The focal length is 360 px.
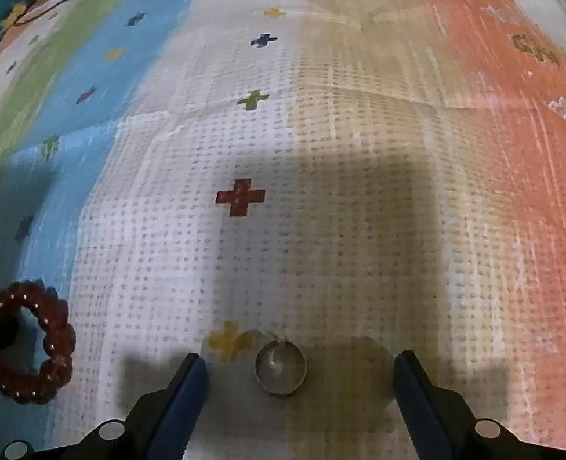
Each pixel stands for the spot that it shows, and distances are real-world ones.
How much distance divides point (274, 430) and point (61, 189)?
0.170m

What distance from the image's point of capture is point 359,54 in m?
0.189

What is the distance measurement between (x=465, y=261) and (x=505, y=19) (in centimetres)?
23.5

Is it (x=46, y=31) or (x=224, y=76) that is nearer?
(x=224, y=76)

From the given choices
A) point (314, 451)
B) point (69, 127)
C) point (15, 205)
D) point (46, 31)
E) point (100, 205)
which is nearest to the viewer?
point (314, 451)

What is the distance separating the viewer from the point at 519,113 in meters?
0.154

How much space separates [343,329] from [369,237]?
0.120 ft

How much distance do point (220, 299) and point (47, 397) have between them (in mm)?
94

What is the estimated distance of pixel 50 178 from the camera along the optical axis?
18.4 cm

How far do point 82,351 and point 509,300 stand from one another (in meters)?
0.172

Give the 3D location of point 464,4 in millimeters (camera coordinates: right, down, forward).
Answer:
(142, -191, 222)

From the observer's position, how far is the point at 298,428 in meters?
0.103

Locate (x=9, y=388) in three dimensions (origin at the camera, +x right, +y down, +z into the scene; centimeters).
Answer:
(-13.3, 6.9, 12.0)

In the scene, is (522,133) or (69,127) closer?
(522,133)

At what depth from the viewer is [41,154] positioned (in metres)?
0.199

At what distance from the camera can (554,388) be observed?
0.093m

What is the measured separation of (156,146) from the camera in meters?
0.173

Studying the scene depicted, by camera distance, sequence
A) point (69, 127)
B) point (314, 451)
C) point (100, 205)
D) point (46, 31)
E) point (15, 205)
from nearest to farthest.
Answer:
point (314, 451) → point (100, 205) → point (15, 205) → point (69, 127) → point (46, 31)

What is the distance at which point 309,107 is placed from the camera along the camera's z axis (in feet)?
0.548

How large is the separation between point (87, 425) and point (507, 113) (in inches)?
9.63

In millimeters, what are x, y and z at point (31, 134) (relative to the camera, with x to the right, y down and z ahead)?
(-192, -79, 217)

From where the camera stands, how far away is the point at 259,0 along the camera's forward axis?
0.249 m

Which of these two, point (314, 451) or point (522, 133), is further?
point (522, 133)
